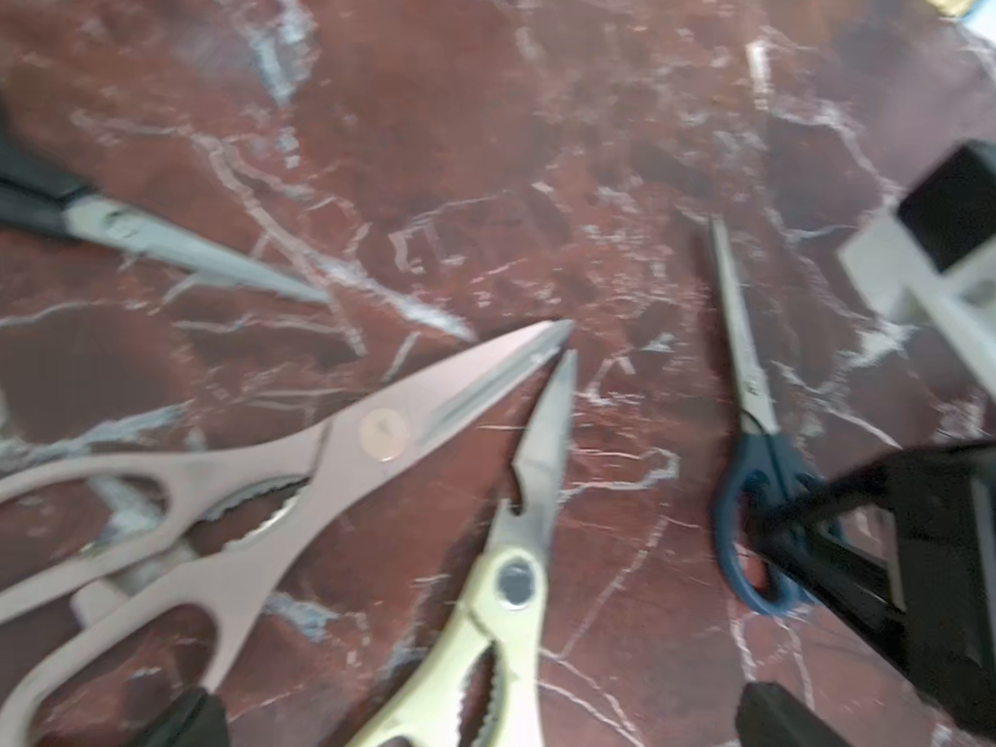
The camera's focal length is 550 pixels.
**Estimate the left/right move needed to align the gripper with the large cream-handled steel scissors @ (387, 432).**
3.0 centimetres left

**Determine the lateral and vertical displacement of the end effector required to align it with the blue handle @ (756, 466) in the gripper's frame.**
12.0 centimetres right, then 4.5 centimetres down

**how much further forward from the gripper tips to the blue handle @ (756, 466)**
13.8 centimetres

